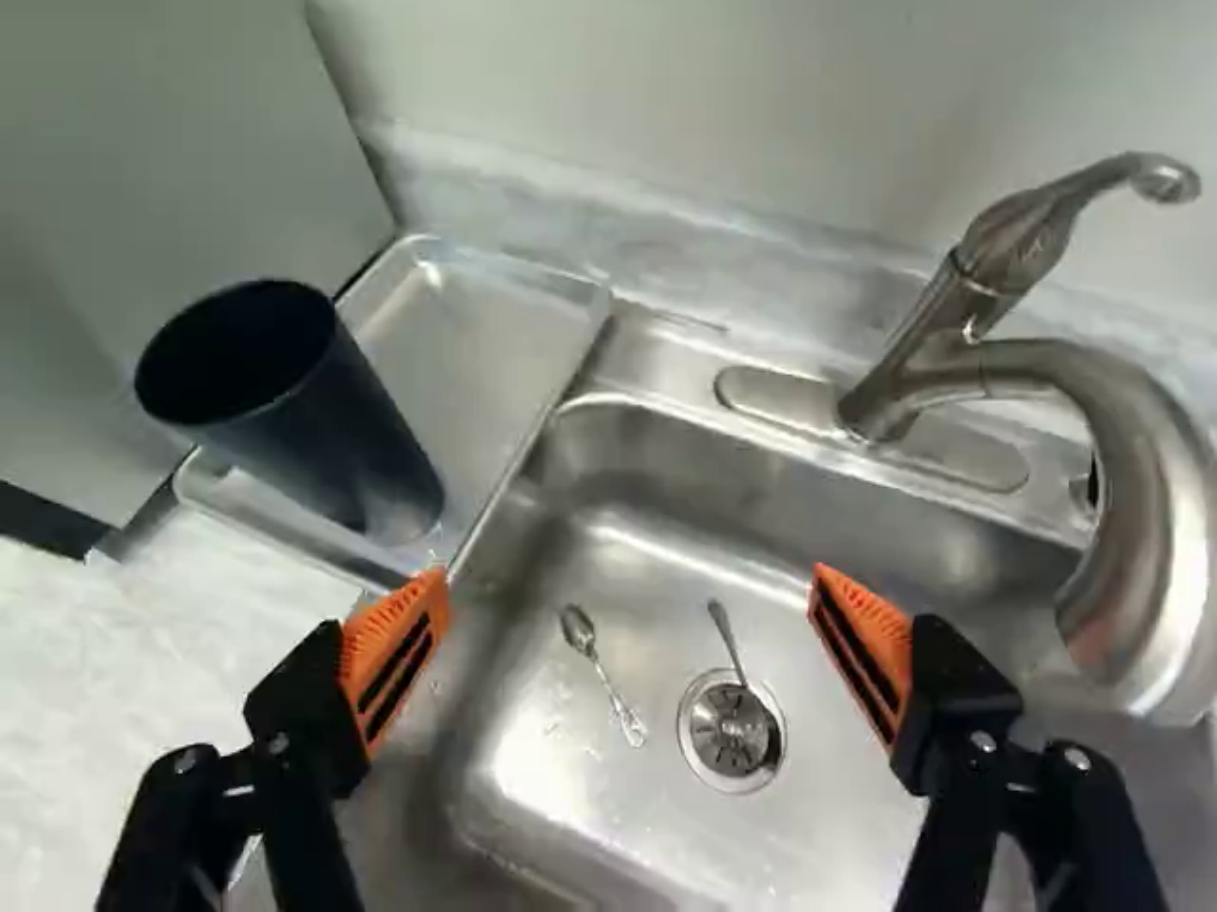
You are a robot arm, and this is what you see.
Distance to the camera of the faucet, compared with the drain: closer.
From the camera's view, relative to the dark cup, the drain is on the right.
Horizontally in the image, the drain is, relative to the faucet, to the left.
